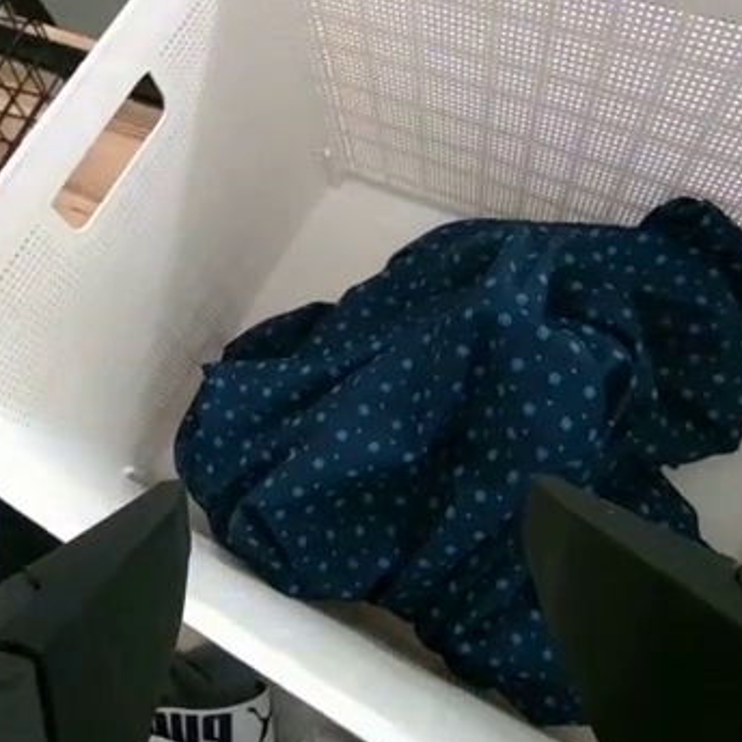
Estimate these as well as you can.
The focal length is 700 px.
The off-center distance of the navy dotted cloth at pixel column 505, row 426 from the gripper centerline is 0.073 m to the right.
Only counting the approach direction, the navy dotted cloth at pixel column 505, row 426 is forward of the fingertip plane by 0.169 m.
